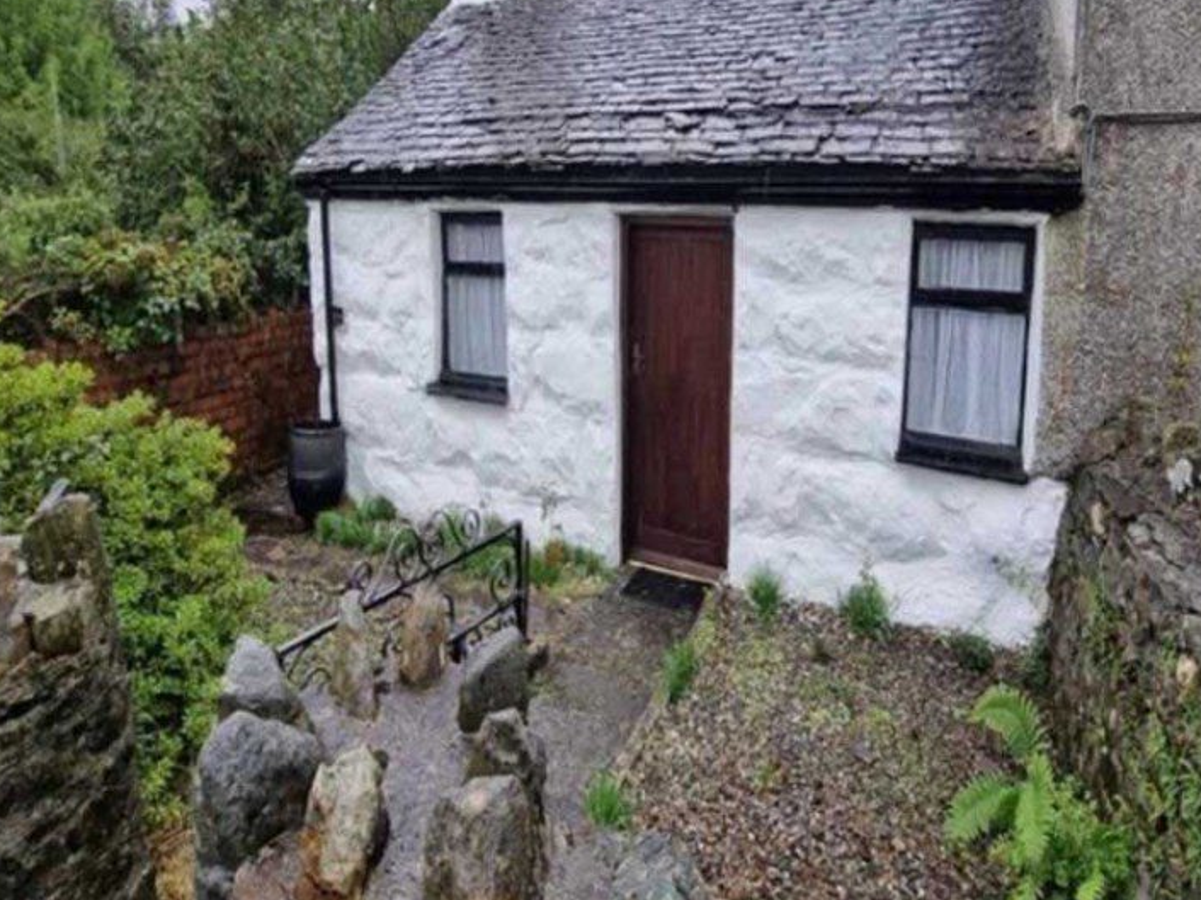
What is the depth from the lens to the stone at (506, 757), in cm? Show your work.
Edges: (486, 715), (539, 814)
Actual size across the line of sight ~ 26.6 cm
Size in pixels = sqrt((539 - 486)**2 + (814 - 715)**2) = 112 px
Focal length ~ 810 px
Depth = focal length * actual size / size in pixels = 810 * 26.6 / 112 = 192.4 cm
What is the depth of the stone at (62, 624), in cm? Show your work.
Edges: (58, 583), (58, 656)
Actual size across the line of sight ~ 23.0 cm
Size in pixels = 656 - 583 = 73 px
Depth = focal length * actual size / size in pixels = 810 * 23.0 / 73 = 255.2 cm
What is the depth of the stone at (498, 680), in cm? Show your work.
Edges: (513, 627), (463, 732)
Actual size across the line of sight ~ 33.6 cm
Size in pixels = sqrt((513 - 463)**2 + (732 - 627)**2) = 116 px
Depth = focal length * actual size / size in pixels = 810 * 33.6 / 116 = 234.6 cm
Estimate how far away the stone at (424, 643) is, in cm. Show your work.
Edges: (425, 584), (419, 689)
Actual size across the line of sight ~ 35.0 cm
Size in pixels = sqrt((425 - 419)**2 + (689 - 584)**2) = 105 px
Depth = focal length * actual size / size in pixels = 810 * 35.0 / 105 = 270.0 cm
